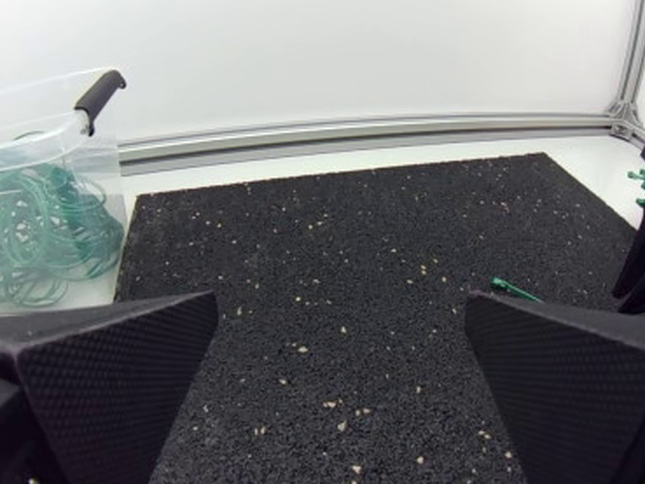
In this image, the depth of pixel 497,117 is roughly 0.617 m.
A straight line from pixel 207,479 to pixel 546,165 would be 0.589 m long.
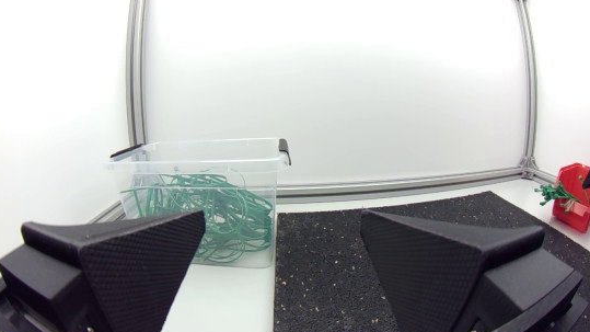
In this image, the depth of pixel 386,105 is roughly 0.614 m.
A straight line from pixel 369,72 to pixel 72,86 would be 0.688 m long.
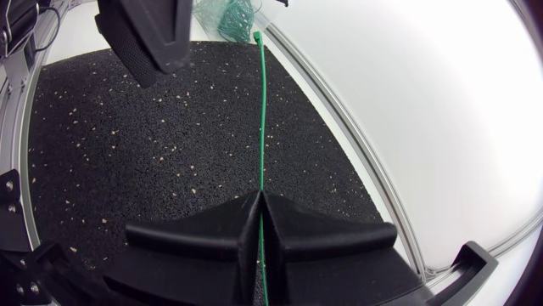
In this image, the depth of pixel 152,162 is roughly 0.215 m.
A straight line from pixel 426,173 to pixel 308,67 would be 0.475 m long.
